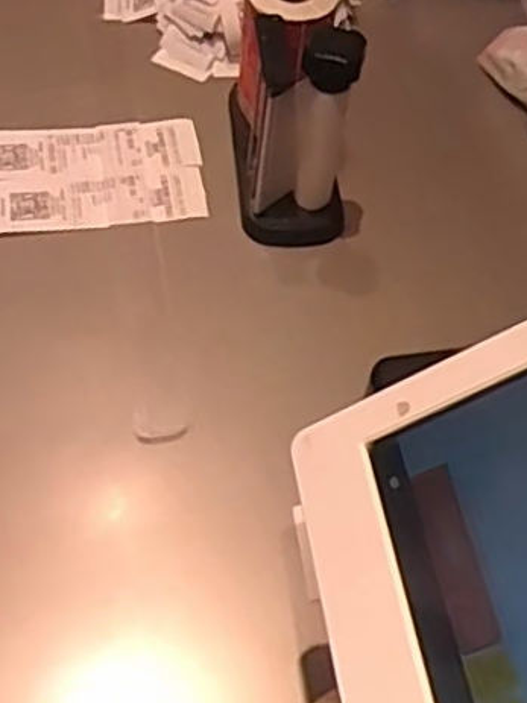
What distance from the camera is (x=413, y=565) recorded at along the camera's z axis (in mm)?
349

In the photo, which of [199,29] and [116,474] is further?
[199,29]

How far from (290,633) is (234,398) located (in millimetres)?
152

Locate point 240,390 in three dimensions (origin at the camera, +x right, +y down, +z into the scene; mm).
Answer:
(-15, 25, 619)

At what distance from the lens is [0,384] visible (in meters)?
0.61

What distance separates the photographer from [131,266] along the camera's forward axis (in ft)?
2.20

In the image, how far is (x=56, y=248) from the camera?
2.217ft

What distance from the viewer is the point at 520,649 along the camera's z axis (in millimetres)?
316

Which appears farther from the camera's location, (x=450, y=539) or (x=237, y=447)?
(x=237, y=447)

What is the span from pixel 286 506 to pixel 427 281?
21.2cm

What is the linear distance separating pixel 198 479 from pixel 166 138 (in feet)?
0.98

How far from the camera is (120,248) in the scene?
26.74 inches

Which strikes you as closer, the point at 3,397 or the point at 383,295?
the point at 3,397

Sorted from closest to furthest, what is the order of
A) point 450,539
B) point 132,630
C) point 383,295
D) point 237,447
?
1. point 450,539
2. point 132,630
3. point 237,447
4. point 383,295

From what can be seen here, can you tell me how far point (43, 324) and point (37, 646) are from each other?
21.4 cm

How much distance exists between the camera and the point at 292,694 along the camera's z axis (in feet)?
1.71

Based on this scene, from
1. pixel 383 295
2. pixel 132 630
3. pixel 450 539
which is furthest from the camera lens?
pixel 383 295

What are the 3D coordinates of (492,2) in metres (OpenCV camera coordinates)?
(0.232, -0.352, 0.874)

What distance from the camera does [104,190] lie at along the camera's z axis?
703mm

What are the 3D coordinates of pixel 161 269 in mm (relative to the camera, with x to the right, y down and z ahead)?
(-75, -61, 671)

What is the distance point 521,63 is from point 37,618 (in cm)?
57.9

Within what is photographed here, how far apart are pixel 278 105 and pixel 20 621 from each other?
0.35 meters

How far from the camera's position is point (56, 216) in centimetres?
68.4
